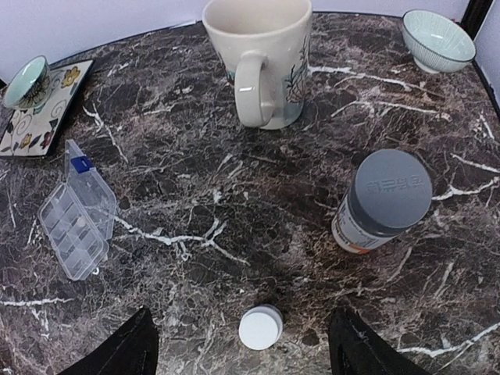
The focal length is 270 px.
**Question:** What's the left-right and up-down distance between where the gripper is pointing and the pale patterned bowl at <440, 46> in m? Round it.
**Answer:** right by 0.29, then up by 0.15

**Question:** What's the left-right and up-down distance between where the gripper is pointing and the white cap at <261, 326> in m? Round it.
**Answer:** right by 0.01, then down by 0.07

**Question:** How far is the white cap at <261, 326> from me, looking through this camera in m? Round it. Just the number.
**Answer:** 0.17

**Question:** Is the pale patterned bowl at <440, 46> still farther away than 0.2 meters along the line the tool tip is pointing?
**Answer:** yes

